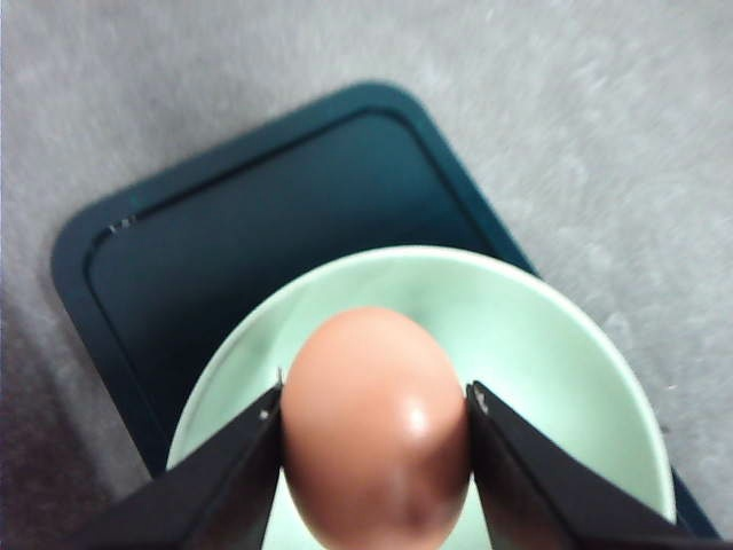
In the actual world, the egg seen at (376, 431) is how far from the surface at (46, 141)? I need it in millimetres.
195
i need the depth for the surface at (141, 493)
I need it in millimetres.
81
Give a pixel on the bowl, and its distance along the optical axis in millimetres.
(550, 343), 167 mm
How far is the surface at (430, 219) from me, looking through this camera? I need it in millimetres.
222
